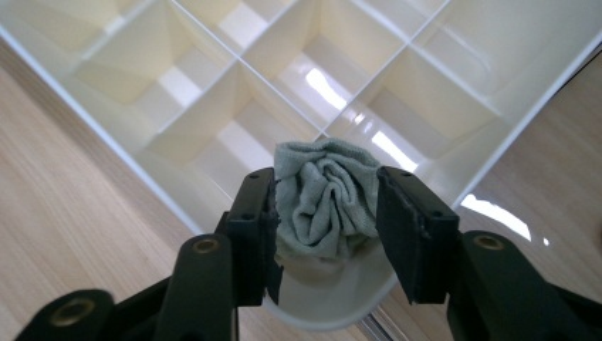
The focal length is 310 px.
**Say which is nearer to the lens: the point at 442,103 or the point at 219,145.**
The point at 442,103 is nearer.

**How far is the point at 477,83 from where the picture was taken? Use meters.**
0.191 metres.

**Say the depth of the point at 51,37. Use meters.**
0.190 metres.

**how far is it the point at 51,37 to the point at 132,210
Use meters.**
That's roughly 0.118 metres.

**How far off is the point at 477,83 from the point at 442,103? Use meters.**
About 0.045 metres, straight-line.

**I'm wondering how far the point at 219,145 is from the point at 58,166. Use meters.**
I'd say 0.105 metres.

**So how far away from us is the point at 132,210 in this picture? Use meters.**
Its depth is about 0.190 metres.

